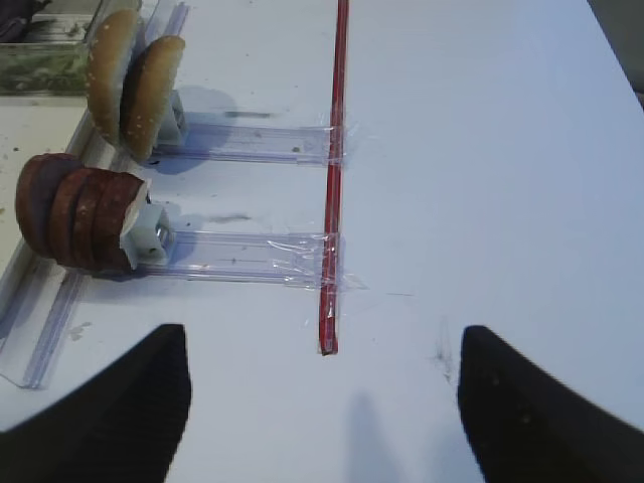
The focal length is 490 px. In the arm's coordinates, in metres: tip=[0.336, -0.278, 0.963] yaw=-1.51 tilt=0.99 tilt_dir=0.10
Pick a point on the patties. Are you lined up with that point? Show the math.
Patties: pixel (75, 211)
Spot straight below the gripper: (342, 477)
Offset right in the picture ≈ -0.148 m
Offset up in the picture ≈ 0.129 m
Picture right, in the arm's axes = (cos(yaw), sin(yaw)) = (cos(-1.51), sin(-1.51)) = (0.061, -0.998)
Picture up, in the arm's axes = (-sin(yaw), cos(yaw)) = (0.998, 0.061)
Move = offset right · picture right + offset up · picture up = -0.148 · (0.061, -0.998) + 0.129 · (0.998, 0.061) = (0.120, 0.156) m
Target = tip + move = (0.336, -0.278) + (0.120, 0.156) = (0.456, -0.122) m
Distance to move = √(0.120² + 0.156²) = 0.197 m
Lined up (within 0.02 m)? 0.197 ≥ 0.02, so no
